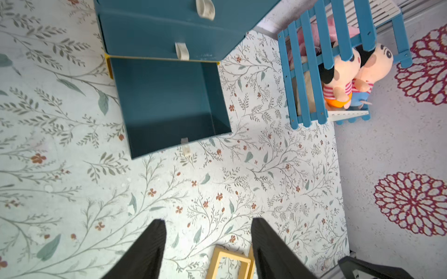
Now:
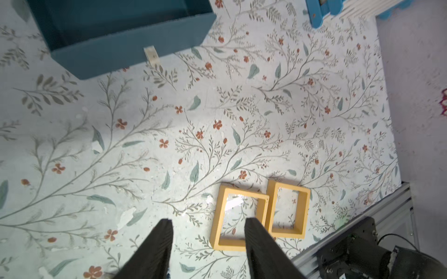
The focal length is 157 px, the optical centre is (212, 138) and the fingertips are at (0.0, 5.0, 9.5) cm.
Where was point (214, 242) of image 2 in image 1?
out of view
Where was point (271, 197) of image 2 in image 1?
[252, 260]
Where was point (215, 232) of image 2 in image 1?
out of view
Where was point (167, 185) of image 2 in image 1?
[176, 245]
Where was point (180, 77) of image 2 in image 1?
[198, 159]
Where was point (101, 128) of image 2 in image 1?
[137, 195]
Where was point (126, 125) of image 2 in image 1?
[155, 194]
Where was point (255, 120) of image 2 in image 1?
[246, 194]
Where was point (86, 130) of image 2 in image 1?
[126, 196]
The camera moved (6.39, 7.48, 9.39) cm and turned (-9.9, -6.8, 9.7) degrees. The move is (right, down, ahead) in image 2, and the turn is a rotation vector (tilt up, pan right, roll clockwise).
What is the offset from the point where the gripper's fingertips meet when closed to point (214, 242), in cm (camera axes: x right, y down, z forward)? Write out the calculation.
Same point in image 1: out of view, so can't triangulate
Depth by eye ≈ 23.9 cm
Right of the camera ≈ 0.2 cm
Down from the camera ≈ 15.0 cm
From the fingertips = (right, down, depth) − fingertips = (0.2, 15.0, 23.9) − (0.0, 5.0, 9.5) = (0.2, 10.0, 14.4) cm
Would the fingertips close on that exact spot? no
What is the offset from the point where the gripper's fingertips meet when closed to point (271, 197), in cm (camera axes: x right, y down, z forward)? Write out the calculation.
Same point in image 1: (252, 260)
Lens distortion: small, but non-square pixels can throw off triangulation
Depth by eye ≈ 28.4 cm
Right of the camera ≈ 10.6 cm
Down from the camera ≈ 10.0 cm
From the fingertips = (right, down, depth) − fingertips = (10.6, 10.0, 28.4) − (0.0, 5.0, 9.5) = (10.6, 5.0, 18.9) cm
Would the fingertips close on that exact spot? no
